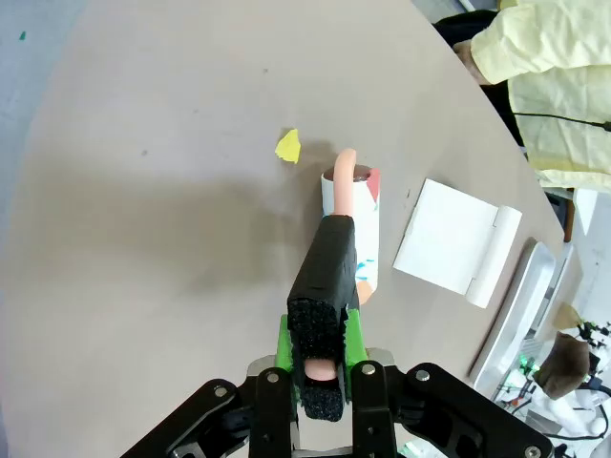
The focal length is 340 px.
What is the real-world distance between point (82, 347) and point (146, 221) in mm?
102

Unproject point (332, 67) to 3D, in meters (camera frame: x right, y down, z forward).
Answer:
(0.015, -0.137, 0.239)

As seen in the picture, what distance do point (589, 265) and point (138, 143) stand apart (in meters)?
4.03

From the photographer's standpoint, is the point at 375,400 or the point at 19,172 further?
the point at 19,172

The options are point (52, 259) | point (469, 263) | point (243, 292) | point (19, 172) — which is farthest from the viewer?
point (469, 263)

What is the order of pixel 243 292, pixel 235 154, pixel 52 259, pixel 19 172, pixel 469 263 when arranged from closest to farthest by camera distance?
pixel 19 172
pixel 52 259
pixel 235 154
pixel 243 292
pixel 469 263

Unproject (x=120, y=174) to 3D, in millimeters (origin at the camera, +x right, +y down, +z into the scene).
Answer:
(-114, -43, 181)

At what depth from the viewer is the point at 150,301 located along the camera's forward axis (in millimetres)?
218

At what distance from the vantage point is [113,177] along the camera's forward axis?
179 mm

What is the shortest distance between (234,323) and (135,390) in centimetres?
9.9

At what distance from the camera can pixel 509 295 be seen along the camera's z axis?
63.8cm

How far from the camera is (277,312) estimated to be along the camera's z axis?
11.34 inches

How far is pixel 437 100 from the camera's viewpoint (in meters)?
0.32

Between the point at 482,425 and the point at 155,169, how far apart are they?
0.21m

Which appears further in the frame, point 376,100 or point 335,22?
point 376,100

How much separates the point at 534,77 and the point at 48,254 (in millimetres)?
678

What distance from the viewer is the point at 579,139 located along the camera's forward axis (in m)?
0.45

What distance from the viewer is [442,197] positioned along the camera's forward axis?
0.34 meters

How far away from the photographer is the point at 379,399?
0.09 m

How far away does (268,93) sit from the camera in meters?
0.22

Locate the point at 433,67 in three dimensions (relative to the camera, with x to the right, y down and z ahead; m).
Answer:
(0.122, -0.180, 0.300)

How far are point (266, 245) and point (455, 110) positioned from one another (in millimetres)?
259

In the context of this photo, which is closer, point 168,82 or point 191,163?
point 168,82
